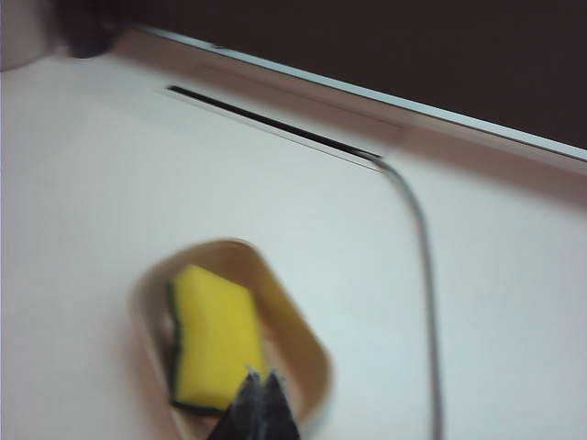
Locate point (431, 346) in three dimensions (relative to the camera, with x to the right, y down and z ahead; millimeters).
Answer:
(110, 107, 348)

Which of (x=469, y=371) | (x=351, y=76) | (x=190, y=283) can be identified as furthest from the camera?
(x=351, y=76)

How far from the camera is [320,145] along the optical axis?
0.54m

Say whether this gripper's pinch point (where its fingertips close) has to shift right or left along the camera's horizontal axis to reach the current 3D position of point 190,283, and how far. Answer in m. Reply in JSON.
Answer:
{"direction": "left", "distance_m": 0.068}

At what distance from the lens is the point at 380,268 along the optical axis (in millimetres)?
406

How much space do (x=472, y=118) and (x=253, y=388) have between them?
1.820 ft

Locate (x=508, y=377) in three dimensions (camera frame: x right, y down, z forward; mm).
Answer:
(165, 125, 329)

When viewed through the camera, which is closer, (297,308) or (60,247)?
(297,308)

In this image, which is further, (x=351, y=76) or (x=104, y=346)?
(x=351, y=76)

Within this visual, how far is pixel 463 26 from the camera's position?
443 mm

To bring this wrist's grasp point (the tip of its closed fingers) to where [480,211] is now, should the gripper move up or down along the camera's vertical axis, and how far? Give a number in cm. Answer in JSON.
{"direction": "up", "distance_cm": 4.5}

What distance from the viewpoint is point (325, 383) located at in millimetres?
285

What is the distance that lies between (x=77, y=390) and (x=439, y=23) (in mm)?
495

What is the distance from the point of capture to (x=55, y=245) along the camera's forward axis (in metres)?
0.45

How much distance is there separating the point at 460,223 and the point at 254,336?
0.26 metres

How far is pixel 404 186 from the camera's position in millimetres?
482

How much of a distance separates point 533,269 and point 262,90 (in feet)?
1.47

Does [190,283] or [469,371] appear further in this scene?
[469,371]

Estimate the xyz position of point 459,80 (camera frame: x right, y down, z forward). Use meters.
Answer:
(0.190, -0.163, 0.494)

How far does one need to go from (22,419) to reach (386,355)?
29.0cm

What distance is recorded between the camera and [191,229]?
0.45 m

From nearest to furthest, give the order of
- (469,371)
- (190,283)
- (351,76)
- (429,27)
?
(190,283) → (469,371) → (429,27) → (351,76)

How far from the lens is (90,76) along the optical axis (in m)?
0.71

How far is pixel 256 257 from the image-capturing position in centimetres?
36.2

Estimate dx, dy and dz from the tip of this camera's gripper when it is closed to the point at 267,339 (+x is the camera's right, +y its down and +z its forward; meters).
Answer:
(-0.018, 0.066, 0.259)

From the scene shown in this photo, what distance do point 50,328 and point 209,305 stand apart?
0.19 meters

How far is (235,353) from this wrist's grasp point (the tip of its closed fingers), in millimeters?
191
